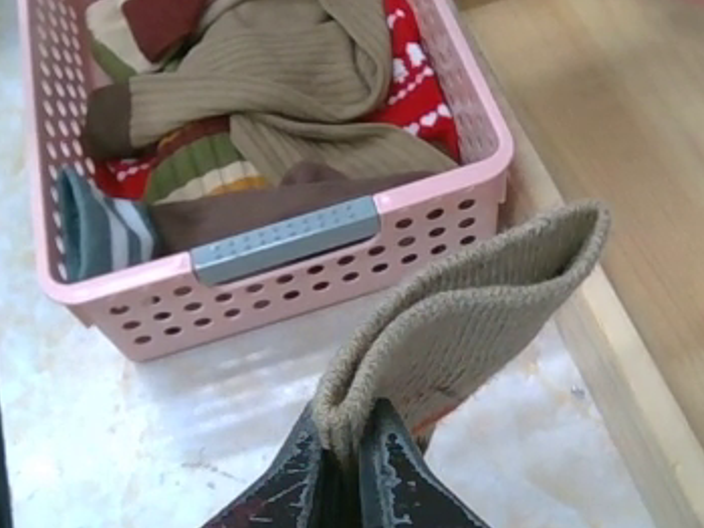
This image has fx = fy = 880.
point <245, 160> z distance from camera: 450 millimeters
point <612, 329> depth (from camera): 361 millimeters
camera depth of point <479, 200>: 382 millimeters
camera-to-point <295, 351> distance: 427 millimeters
depth at point <483, 1>: 536 millimeters
point <174, 113> distance from lens: 459 millimeters
